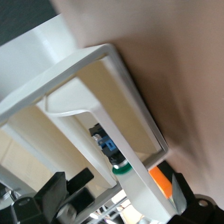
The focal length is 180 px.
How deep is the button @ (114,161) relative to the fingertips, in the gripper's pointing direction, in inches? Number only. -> 6.8
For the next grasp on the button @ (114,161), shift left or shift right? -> left
